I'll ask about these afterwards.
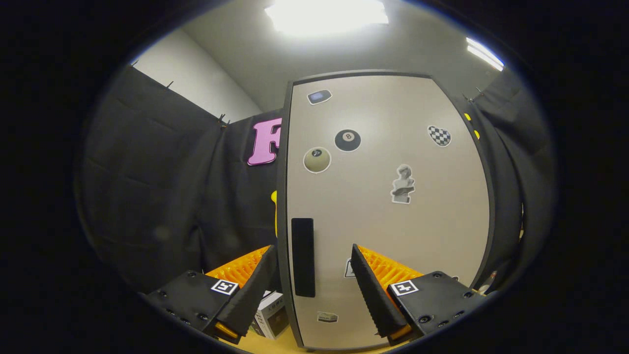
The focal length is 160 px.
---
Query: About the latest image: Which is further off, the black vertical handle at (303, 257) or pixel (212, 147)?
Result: pixel (212, 147)
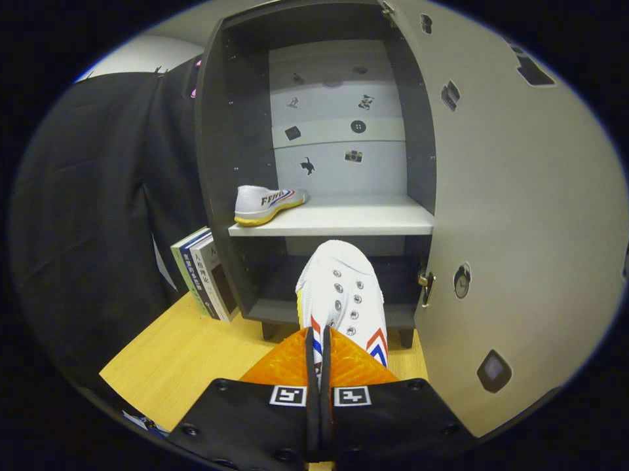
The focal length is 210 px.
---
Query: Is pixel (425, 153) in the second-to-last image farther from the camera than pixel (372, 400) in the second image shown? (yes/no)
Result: yes
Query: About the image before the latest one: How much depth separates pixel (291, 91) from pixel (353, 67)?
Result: about 1093 millimetres
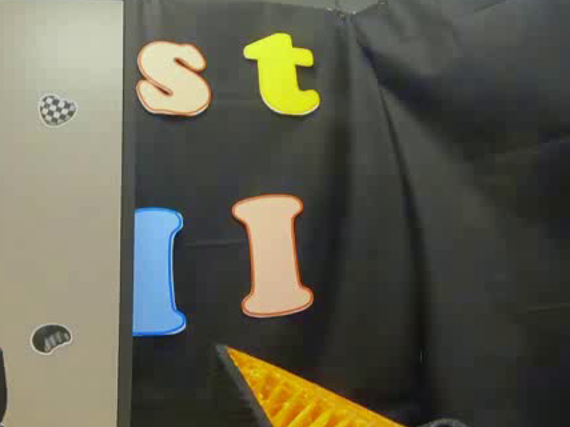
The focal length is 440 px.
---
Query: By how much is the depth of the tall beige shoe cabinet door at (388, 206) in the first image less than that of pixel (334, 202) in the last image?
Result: 866 millimetres
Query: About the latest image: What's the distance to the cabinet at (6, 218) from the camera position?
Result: about 429 millimetres
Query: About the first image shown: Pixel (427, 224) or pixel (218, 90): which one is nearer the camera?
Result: pixel (427, 224)
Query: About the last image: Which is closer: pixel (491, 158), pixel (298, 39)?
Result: pixel (491, 158)
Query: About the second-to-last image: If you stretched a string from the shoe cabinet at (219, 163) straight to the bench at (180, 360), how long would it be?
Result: about 500 millimetres
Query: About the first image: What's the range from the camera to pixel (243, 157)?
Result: about 895 millimetres
